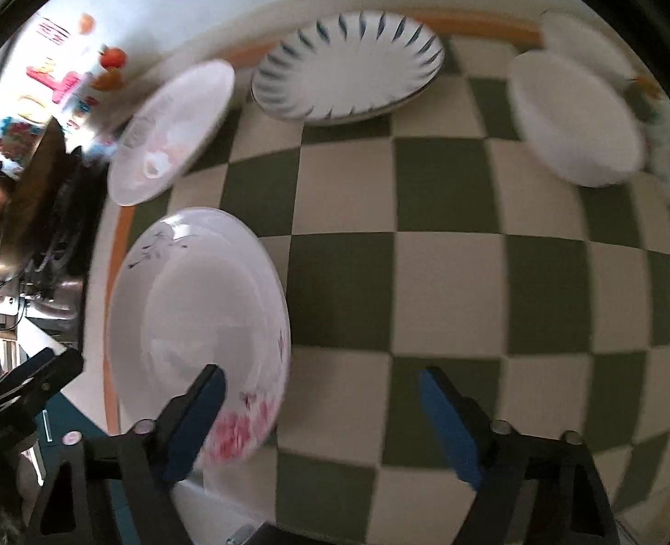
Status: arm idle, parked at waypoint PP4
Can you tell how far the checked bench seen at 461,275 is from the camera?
The depth is 16.4 centimetres.
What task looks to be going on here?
It looks like the robot is handling or sorting dishes on a table, though the exact goal isn't clear.
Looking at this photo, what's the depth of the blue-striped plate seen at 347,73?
Close to 22.2 centimetres.
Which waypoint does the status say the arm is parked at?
PP4
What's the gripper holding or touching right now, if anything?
Nothing clearly held
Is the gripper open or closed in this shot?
The gripper is open, with its two fingers wide apart.
